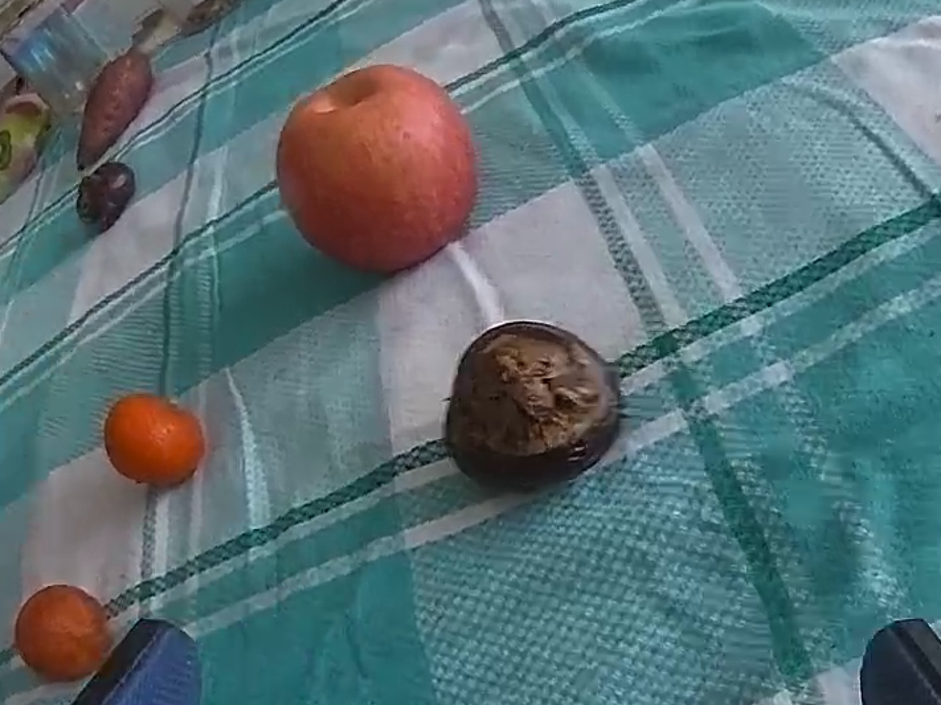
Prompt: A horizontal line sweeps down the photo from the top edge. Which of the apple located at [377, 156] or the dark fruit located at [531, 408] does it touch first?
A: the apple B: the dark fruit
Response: A

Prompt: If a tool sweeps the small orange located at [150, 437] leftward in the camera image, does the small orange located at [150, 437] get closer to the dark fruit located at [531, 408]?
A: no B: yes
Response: A

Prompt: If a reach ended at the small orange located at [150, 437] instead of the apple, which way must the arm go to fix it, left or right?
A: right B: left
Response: A

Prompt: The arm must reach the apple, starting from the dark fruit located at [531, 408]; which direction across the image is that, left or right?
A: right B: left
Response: B

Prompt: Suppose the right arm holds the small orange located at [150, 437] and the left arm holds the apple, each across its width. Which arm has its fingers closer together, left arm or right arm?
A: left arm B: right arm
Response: B

